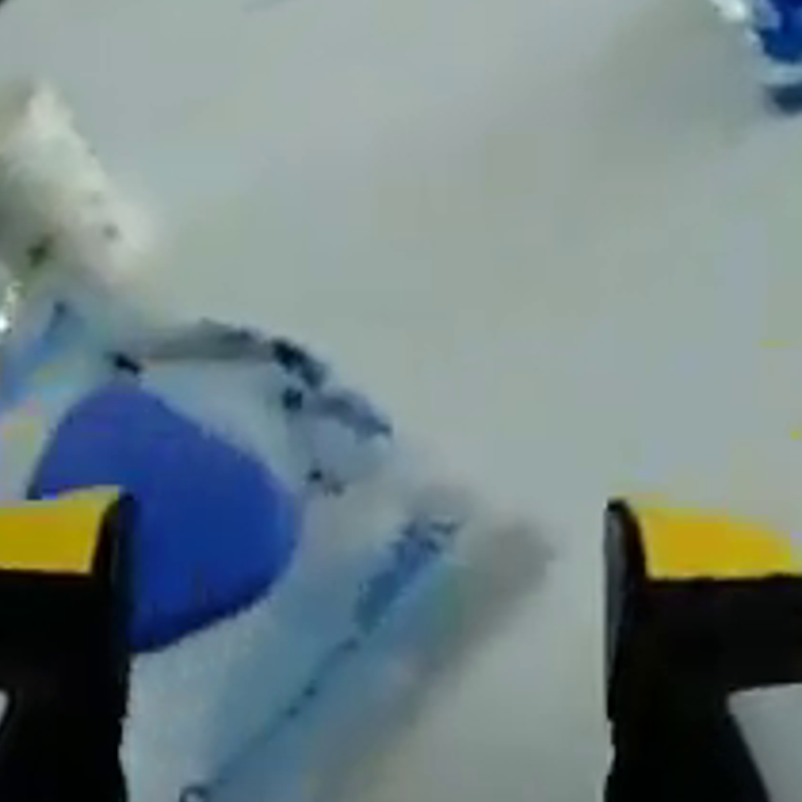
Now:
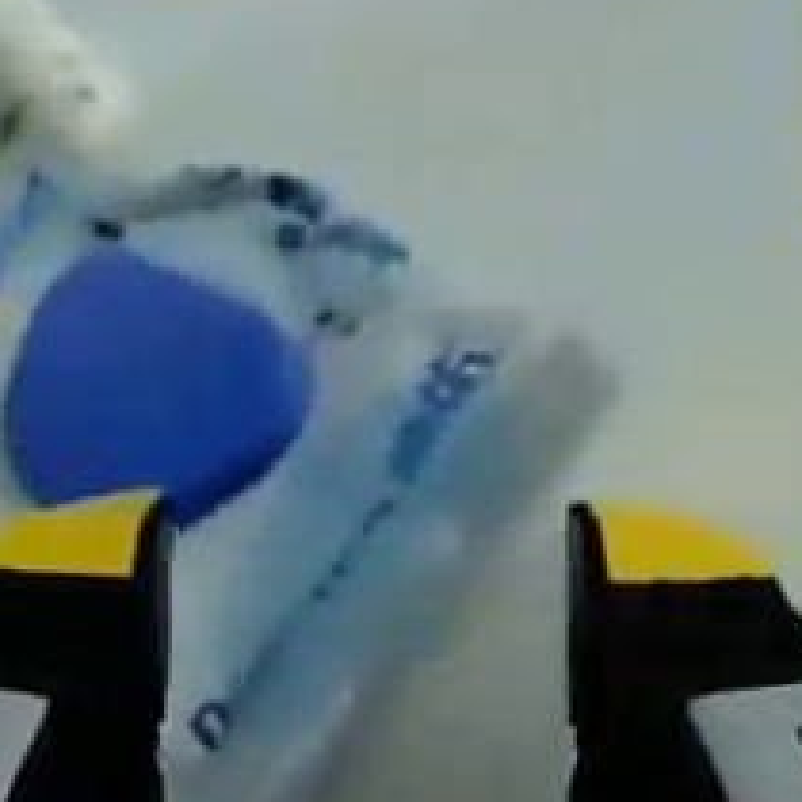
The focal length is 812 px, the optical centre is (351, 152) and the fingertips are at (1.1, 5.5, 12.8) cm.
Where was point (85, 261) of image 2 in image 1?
[104, 392]
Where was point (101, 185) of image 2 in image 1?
[122, 319]
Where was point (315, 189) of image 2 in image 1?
[316, 359]
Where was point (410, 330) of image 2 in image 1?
[387, 499]
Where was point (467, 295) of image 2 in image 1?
[439, 473]
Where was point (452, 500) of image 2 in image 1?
[407, 645]
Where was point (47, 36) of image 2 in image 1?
[80, 174]
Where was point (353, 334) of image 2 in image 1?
[339, 494]
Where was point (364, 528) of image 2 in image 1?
[332, 660]
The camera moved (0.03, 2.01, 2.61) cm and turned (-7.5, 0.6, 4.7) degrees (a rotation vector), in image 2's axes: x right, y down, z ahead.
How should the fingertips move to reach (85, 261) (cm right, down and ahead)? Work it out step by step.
In image 1: (104, 392)
Lens distortion: too large to triangulate
Depth by eye ~ 23.3 cm
Right of the camera ~ -8.0 cm
Down from the camera ~ 3.3 cm
Offset = (right, down, depth) - fingertips = (-8.0, 3.3, 23.3) - (1.1, 5.5, 12.8) = (-9.1, -2.2, 10.5) cm
Is that point where the fingertips would close? no
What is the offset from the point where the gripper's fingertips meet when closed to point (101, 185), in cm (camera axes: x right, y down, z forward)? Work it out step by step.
In image 1: (122, 319)
Lens distortion: too large to triangulate
Depth by eye ~ 25.3 cm
Right of the camera ~ -8.1 cm
Down from the camera ~ 1.0 cm
Offset = (right, down, depth) - fingertips = (-8.1, 1.0, 25.3) - (1.1, 5.5, 12.8) = (-9.2, -4.5, 12.5) cm
Is that point where the fingertips would close? no
